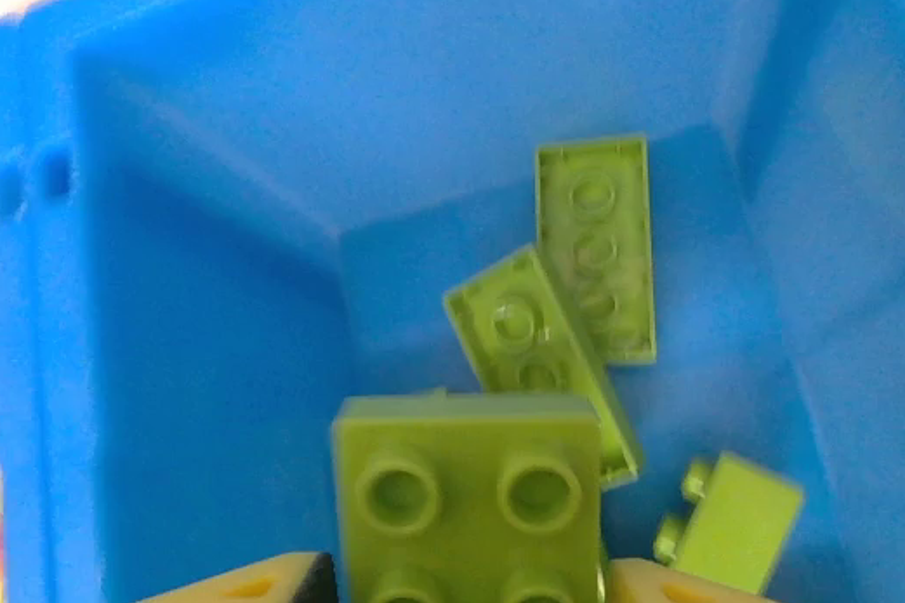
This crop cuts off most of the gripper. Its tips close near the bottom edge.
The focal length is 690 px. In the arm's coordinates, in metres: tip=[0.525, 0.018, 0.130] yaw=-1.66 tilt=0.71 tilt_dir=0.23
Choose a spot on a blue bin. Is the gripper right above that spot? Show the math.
Blue bin: pixel (205, 181)
Spot straight below the gripper: (468, 590)
Error right in the image ≈ -0.073 m
Error up in the image ≈ 0.084 m
Image right, in the arm's axes = (cos(yaw), sin(yaw)) = (cos(-1.66), sin(-1.66)) = (-0.089, -0.996)
Image up, in the arm's axes = (-sin(yaw), cos(yaw)) = (0.996, -0.089)
Move = error right × image right + error up × image up = -0.073 × (-0.089, -0.996) + 0.084 × (0.996, -0.089) = (0.090, 0.065) m
Goal = tip + move = (0.525, 0.018) + (0.090, 0.065) = (0.615, 0.083) m
Length of the move = √(0.090² + 0.065²) = 0.111 m
Lined up (within 0.02 m)? 0.111 ≥ 0.02, so no
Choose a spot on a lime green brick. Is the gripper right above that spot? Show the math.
Lime green brick: pixel (468, 492)
Spot straight below the gripper: (468, 590)
Error right in the image ≈ 0.003 m
Error up in the image ≈ 0.013 m
Image right, in the arm's axes = (cos(yaw), sin(yaw)) = (cos(-1.66), sin(-1.66)) = (-0.089, -0.996)
Image up, in the arm's axes = (-sin(yaw), cos(yaw)) = (0.996, -0.089)
Move = error right × image right + error up × image up = 0.003 × (-0.089, -0.996) + 0.013 × (0.996, -0.089) = (0.013, -0.004) m
Goal = tip + move = (0.525, 0.018) + (0.013, -0.004) = (0.538, 0.014) m
Length of the move = √(0.013² + (-0.004)²) = 0.014 m
Lined up (within 0.02 m)? 0.014 < 0.02, so yes
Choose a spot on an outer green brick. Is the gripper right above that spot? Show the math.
Outer green brick: pixel (591, 185)
Spot straight below the gripper: (468, 590)
Error right in the image ≈ 0.012 m
Error up in the image ≈ 0.099 m
Image right, in the arm's axes = (cos(yaw), sin(yaw)) = (cos(-1.66), sin(-1.66)) = (-0.089, -0.996)
Image up, in the arm's axes = (-sin(yaw), cos(yaw)) = (0.996, -0.089)
Move = error right × image right + error up × image up = 0.012 × (-0.089, -0.996) + 0.099 × (0.996, -0.089) = (0.098, -0.021) m
Goal = tip + move = (0.525, 0.018) + (0.098, -0.021) = (0.623, -0.003) m
Length of the move = √(0.098² + (-0.021)²) = 0.100 m
Lined up (within 0.02 m)? 0.100 ≥ 0.02, so no
